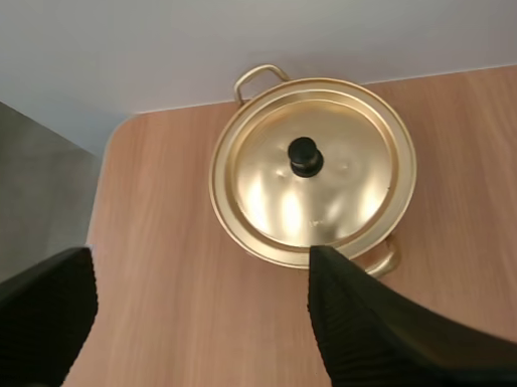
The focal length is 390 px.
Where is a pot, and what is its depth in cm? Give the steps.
Position in the image: (312, 175)
Edge pixels: (214, 151), (412, 195)
Size in pixels = √((412 − 214)² + (195 − 151)²) = 203 px
True size ≈ 17.0 cm
Distance from the camera = focal length × true size / size in pixels = 390 × 17.0 / 203 = 32.7 cm
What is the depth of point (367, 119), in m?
0.330
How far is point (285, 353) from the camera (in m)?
0.344
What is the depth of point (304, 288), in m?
0.361
